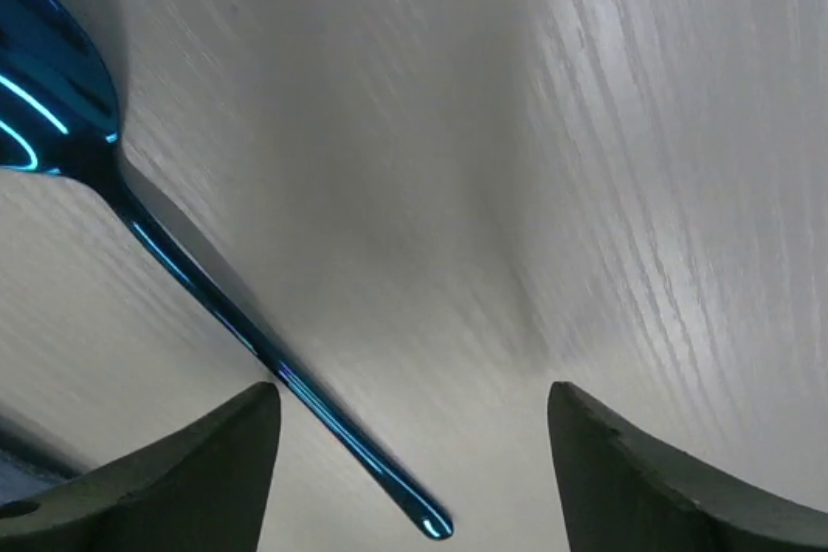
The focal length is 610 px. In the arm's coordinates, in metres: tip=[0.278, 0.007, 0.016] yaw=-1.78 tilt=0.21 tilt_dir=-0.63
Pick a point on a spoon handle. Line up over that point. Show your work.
Spoon handle: at (408, 493)
Where the gripper would land: (411, 378)
Error right in the image ~ 0.000 m
Error up in the image ~ -0.051 m
Image right, in the arm's axes = (cos(yaw), sin(yaw)) = (cos(-1.78), sin(-1.78)) = (-0.208, -0.978)
Image up, in the arm's axes = (-sin(yaw), cos(yaw)) = (0.978, -0.208)
Move = error right * image right + error up * image up = 0.000 * (-0.208, -0.978) + (-0.051) * (0.978, -0.208) = (-0.050, 0.011) m
Target = tip + move = (0.278, 0.007) + (-0.050, 0.011) = (0.228, 0.018) m
Length of the move = sqrt((-0.050)**2 + 0.011**2) = 0.051 m
Lined up before the move (within 0.02 m)? 0.051 >= 0.02, so no
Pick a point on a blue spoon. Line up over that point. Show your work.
Blue spoon: at (22, 89)
Where the gripper would land: (411, 378)
Error right in the image ~ -0.061 m
Error up in the image ~ 0.076 m
Image right, in the arm's axes = (cos(yaw), sin(yaw)) = (cos(-1.78), sin(-1.78)) = (-0.208, -0.978)
Image up, in the arm's axes = (-sin(yaw), cos(yaw)) = (0.978, -0.208)
Move = error right * image right + error up * image up = -0.061 * (-0.208, -0.978) + 0.076 * (0.978, -0.208) = (0.087, 0.044) m
Target = tip + move = (0.278, 0.007) + (0.087, 0.044) = (0.365, 0.051) m
Length of the move = sqrt(0.087**2 + 0.044**2) = 0.097 m
Lined up before the move (within 0.02 m)? 0.097 >= 0.02, so no
